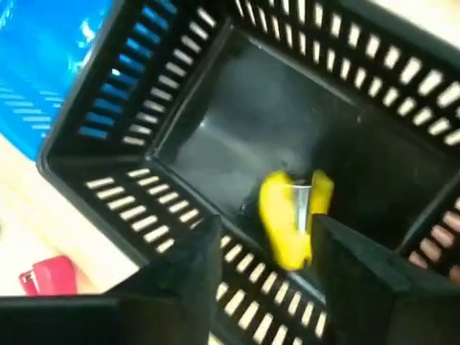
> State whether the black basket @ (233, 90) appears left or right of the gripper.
Left.
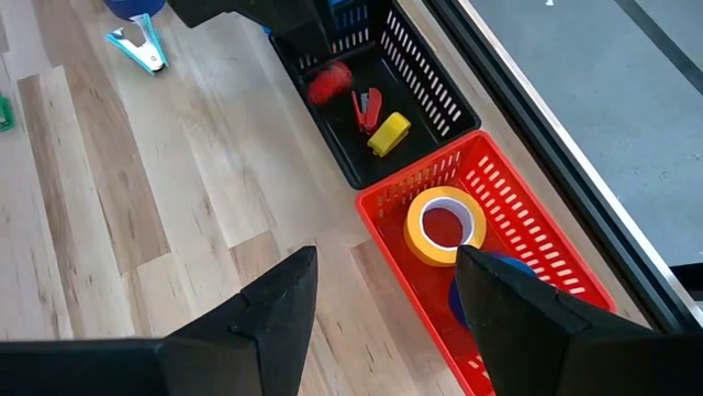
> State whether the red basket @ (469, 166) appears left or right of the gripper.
Right.
